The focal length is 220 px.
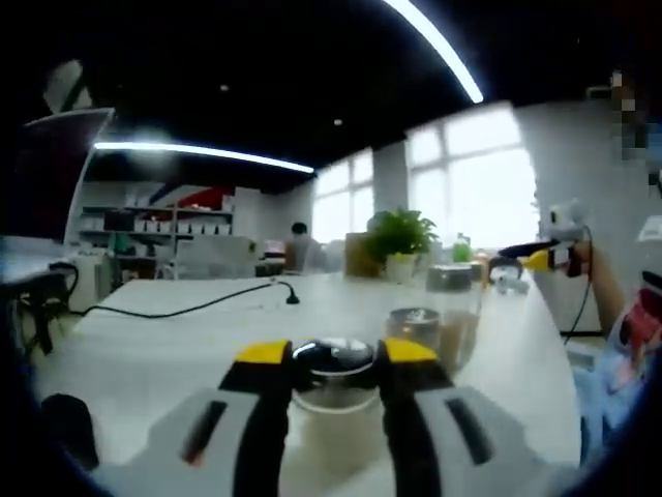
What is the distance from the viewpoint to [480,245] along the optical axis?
2.084 metres

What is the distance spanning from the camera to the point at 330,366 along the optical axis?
88 mm

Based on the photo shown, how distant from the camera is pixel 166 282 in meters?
0.697

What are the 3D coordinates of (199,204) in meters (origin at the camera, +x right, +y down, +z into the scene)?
(-3.203, -0.956, 4.213)

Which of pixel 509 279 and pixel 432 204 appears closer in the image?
pixel 509 279

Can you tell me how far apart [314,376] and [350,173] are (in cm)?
397.5

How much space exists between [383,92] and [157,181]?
4.899m

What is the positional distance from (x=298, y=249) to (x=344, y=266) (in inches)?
48.19

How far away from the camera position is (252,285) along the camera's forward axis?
2.797 ft

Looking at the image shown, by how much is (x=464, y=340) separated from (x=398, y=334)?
12.5 centimetres

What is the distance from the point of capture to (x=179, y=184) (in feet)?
12.883

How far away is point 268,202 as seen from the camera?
538.5cm

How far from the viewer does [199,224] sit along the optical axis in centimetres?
414.5

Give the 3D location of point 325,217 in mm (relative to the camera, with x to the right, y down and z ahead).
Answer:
(-240, -559, 4326)

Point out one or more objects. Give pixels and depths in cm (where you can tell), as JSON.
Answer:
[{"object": "seasoning bottle", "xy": [333, 419], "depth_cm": 13.1}, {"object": "white table", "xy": [155, 331]}]

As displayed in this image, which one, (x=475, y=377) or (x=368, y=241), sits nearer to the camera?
(x=475, y=377)

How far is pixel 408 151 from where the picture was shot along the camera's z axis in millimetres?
2831

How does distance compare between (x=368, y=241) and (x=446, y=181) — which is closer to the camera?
(x=368, y=241)
